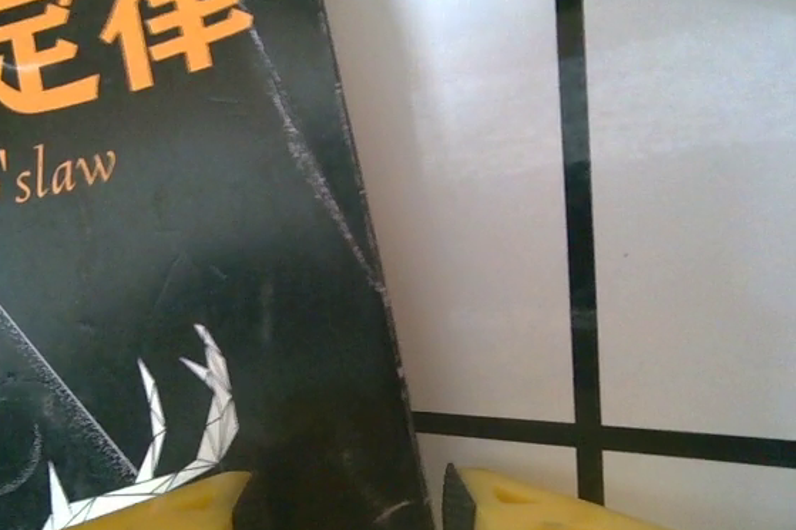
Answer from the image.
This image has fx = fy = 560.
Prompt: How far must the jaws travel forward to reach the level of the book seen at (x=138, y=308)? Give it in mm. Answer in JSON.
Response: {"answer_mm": 31}

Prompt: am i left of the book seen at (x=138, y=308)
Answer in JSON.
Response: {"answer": false}

